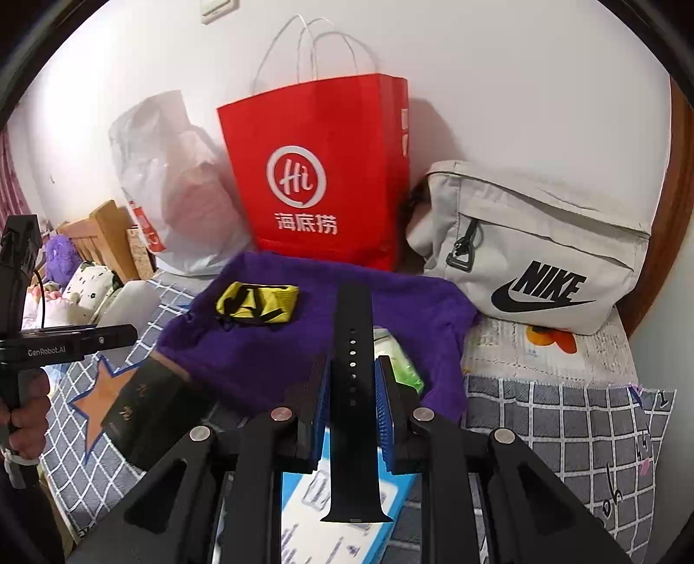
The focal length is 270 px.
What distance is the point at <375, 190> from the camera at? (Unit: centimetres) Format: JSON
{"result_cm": 28.3}

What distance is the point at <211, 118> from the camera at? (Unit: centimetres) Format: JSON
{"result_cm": 38.1}

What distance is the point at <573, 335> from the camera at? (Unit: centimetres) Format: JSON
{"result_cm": 27.5}

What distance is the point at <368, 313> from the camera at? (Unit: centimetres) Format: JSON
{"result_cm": 13.8}

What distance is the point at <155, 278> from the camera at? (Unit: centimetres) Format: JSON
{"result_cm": 43.2}

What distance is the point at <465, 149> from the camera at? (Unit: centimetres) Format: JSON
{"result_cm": 31.8}

